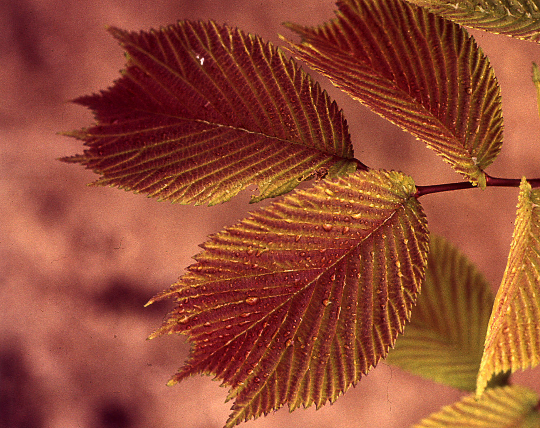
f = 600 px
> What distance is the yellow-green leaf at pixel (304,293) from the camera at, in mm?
The camera is 204 millimetres from the yellow-green leaf at pixel (304,293).
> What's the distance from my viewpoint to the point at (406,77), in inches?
Depth: 8.3 inches.
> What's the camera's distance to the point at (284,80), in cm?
I'd say 21.3 centimetres.
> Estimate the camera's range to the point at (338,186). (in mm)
I'd say 205 millimetres.
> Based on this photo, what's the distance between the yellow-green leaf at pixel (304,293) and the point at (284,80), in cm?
7.5 centimetres
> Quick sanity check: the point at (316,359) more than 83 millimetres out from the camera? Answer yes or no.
yes
